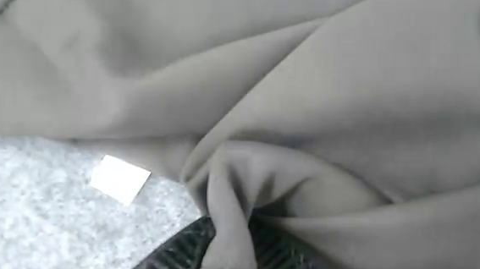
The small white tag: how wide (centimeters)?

1.5

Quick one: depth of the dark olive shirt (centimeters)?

13.1

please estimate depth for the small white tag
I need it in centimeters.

12.4

